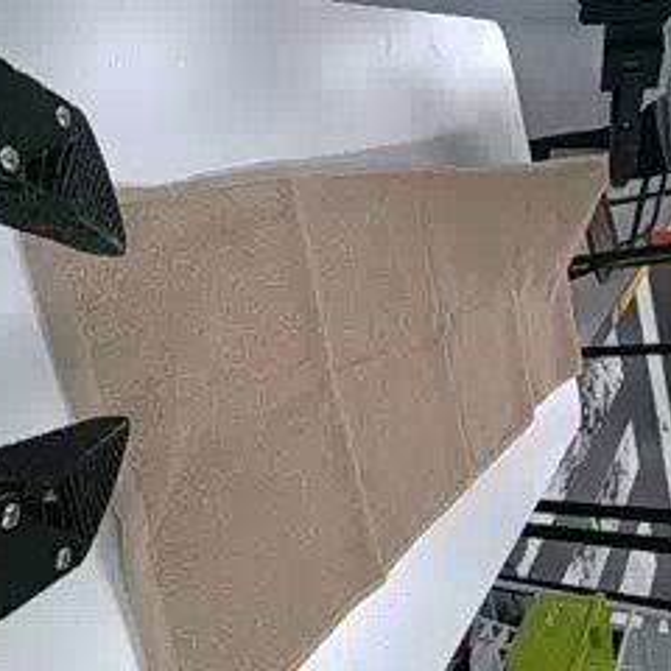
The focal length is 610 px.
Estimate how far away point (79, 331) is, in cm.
31.1
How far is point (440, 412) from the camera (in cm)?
59.2
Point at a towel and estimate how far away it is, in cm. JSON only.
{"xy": [328, 348], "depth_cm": 46.4}
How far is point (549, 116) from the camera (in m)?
3.312
